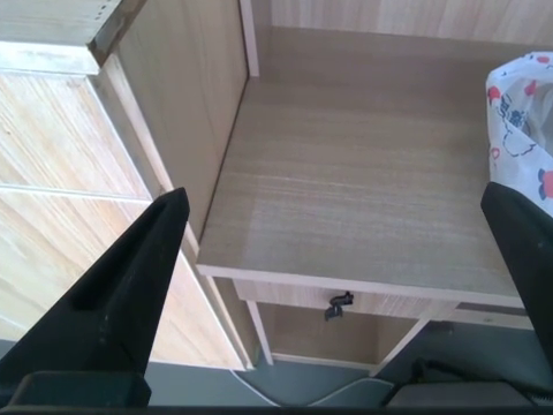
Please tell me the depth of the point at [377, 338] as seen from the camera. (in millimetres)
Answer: 937
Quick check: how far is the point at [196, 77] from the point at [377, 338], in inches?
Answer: 31.2
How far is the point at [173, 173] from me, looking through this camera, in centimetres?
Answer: 34.5
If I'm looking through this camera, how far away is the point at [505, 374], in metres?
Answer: 0.989
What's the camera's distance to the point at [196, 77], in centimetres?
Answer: 38.4
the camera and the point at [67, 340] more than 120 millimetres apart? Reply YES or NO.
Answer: NO
